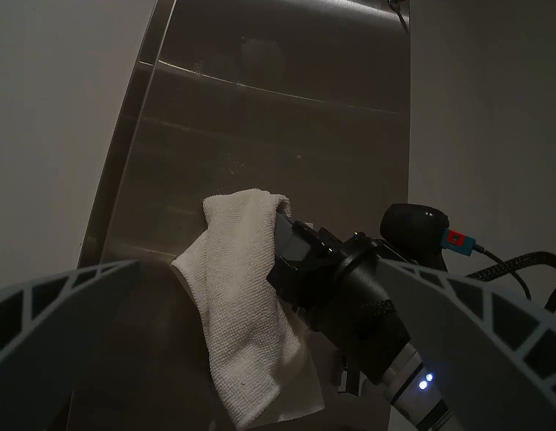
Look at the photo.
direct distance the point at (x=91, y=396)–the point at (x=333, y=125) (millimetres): 331
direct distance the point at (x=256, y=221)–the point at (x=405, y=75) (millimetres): 295
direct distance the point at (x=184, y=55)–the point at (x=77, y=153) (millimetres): 136
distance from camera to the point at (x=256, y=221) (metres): 0.287
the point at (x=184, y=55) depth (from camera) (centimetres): 31.1
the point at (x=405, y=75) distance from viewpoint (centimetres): 43.4
